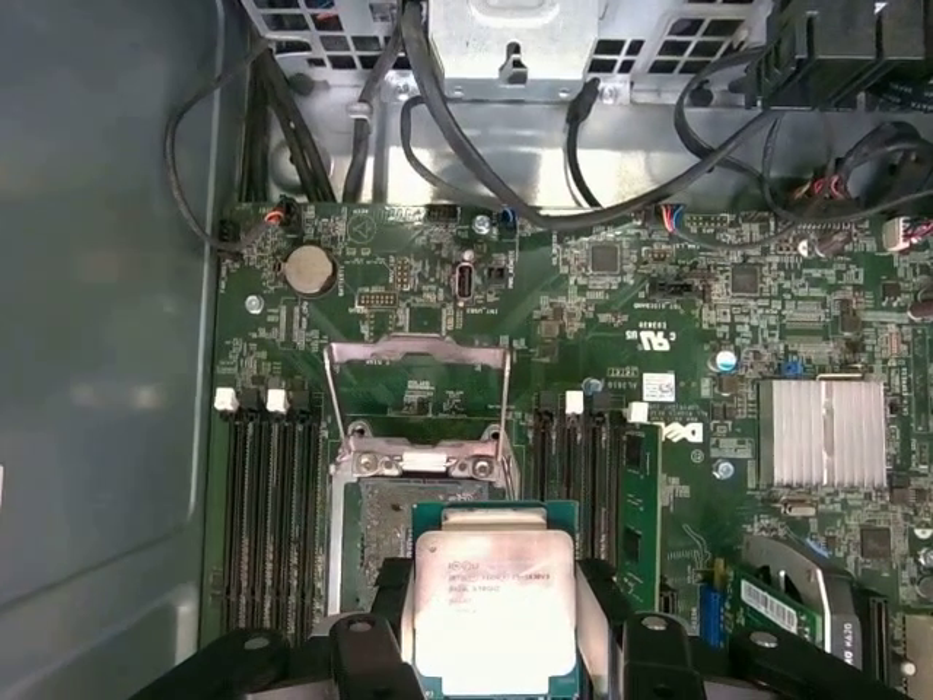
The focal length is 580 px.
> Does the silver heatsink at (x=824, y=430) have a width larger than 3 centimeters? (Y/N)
Y
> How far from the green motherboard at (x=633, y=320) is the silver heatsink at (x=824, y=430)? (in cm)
8.4 centimeters
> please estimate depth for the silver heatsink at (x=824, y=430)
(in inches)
8.8 inches
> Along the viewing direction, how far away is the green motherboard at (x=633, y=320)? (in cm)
23.9 centimeters
